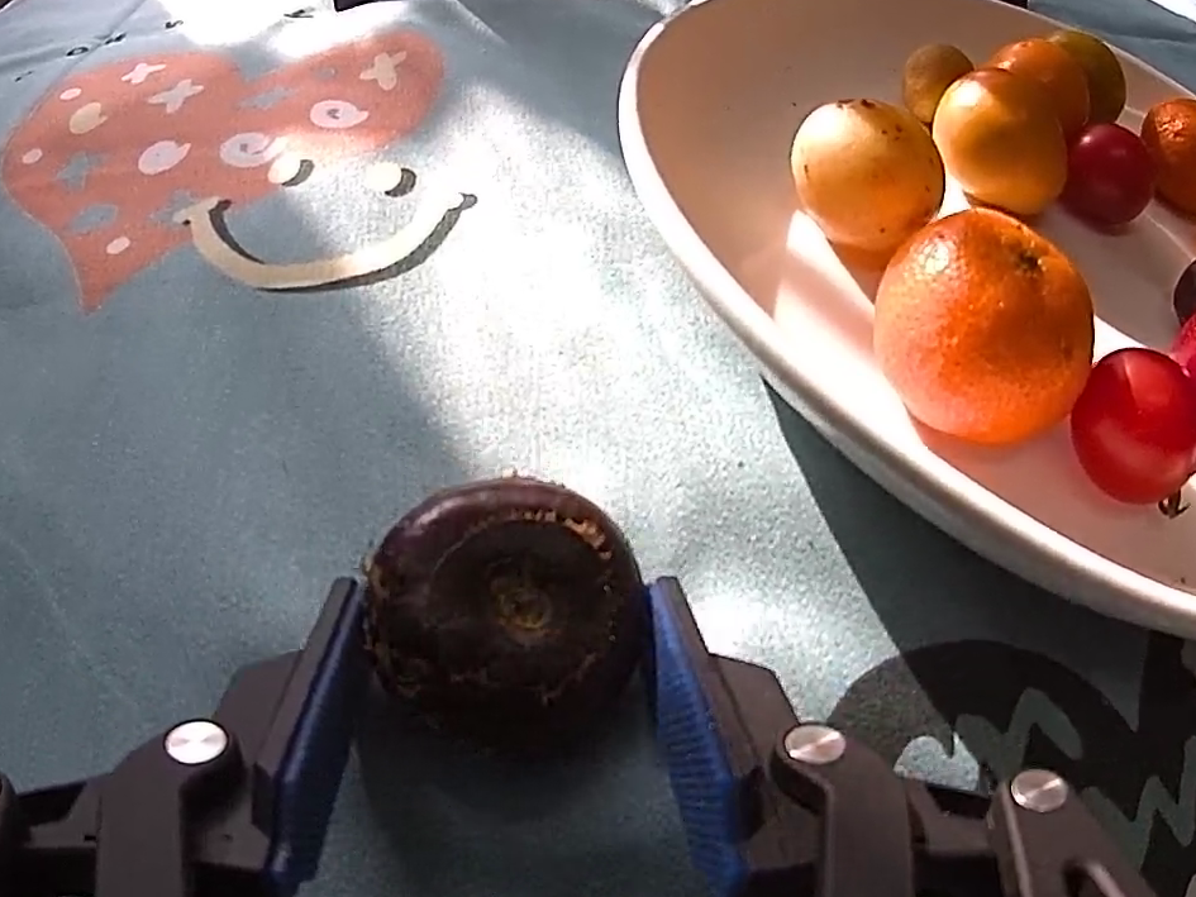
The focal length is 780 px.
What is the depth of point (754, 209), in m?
0.183
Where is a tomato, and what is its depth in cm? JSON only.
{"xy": [1146, 433], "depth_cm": 10.7}
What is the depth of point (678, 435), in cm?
15.0
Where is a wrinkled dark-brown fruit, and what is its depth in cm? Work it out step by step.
Position in the image: (505, 592)
Endpoints: (365, 618), (644, 612)
Size in the image = √((644 - 365)² + (618 - 612)²) = 279 px
Actual size ≈ 4.1 cm
Depth = focal length × actual size / size in the image = 780 × 4.1 / 279 = 11.5 cm
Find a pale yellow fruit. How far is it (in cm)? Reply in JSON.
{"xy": [865, 158], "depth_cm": 15.1}
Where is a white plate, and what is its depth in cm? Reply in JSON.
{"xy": [730, 44], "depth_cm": 21.2}
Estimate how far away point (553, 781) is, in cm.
11.1
